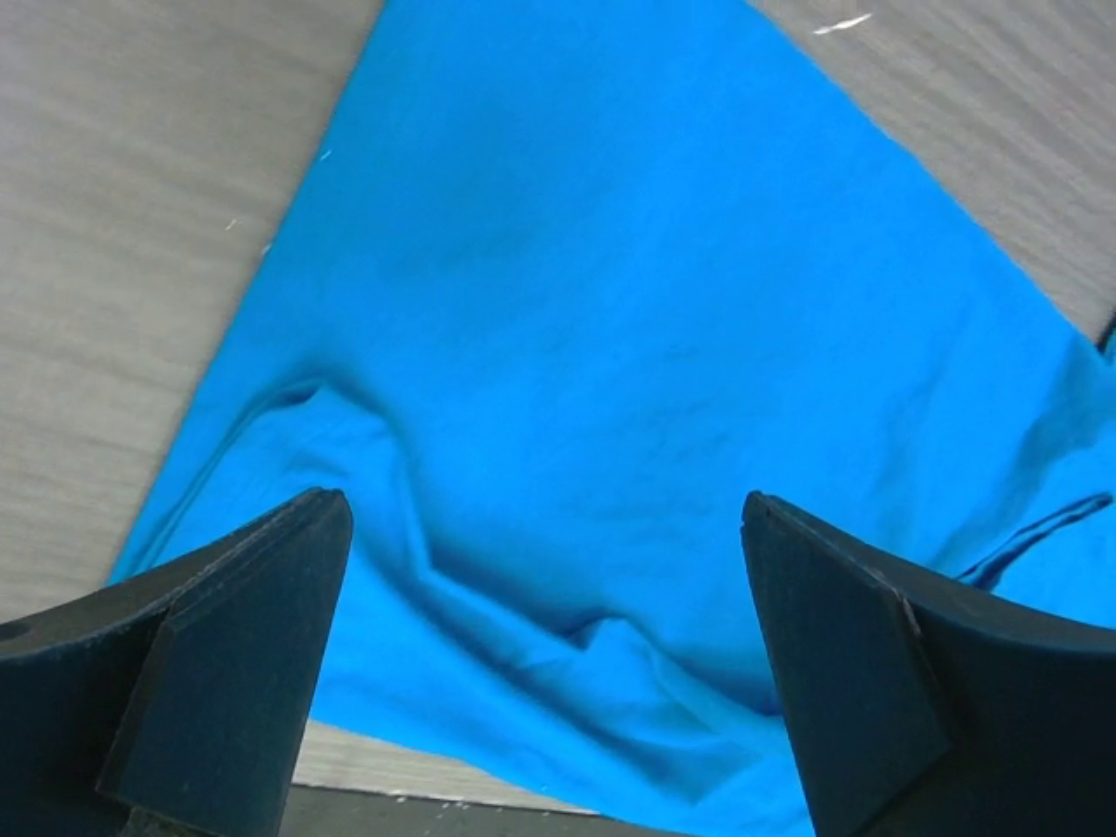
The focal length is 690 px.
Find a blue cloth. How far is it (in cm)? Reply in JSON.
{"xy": [605, 278], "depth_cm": 25.5}
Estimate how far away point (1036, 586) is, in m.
0.390
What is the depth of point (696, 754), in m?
0.354
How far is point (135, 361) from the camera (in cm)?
22.2
